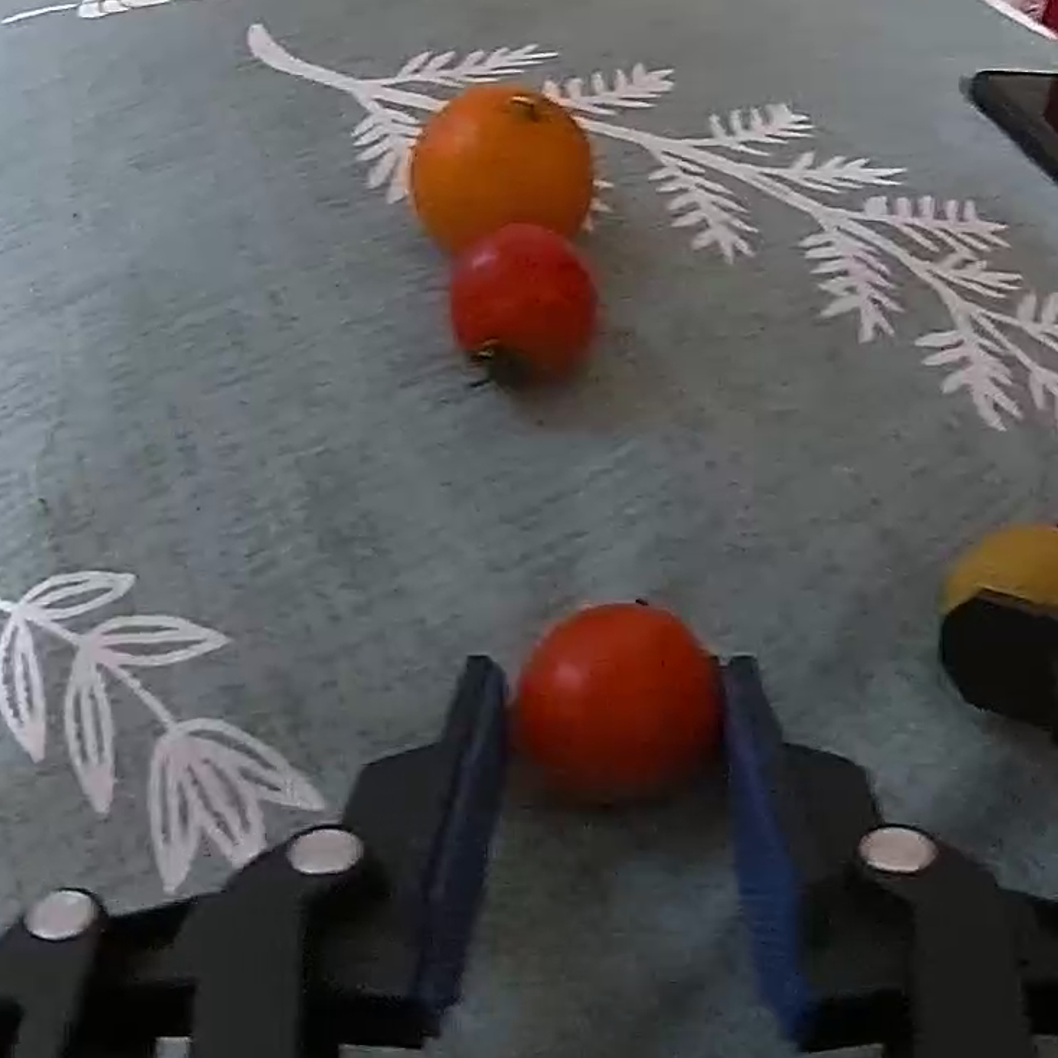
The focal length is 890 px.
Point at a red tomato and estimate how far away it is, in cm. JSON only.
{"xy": [616, 725], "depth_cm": 10.7}
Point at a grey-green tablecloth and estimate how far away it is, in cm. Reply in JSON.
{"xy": [39, 385], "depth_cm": 15.6}
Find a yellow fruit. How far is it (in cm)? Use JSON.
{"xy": [1015, 561], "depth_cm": 12.8}
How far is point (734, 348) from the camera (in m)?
0.17
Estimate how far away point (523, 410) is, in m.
0.16
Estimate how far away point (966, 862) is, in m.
0.07
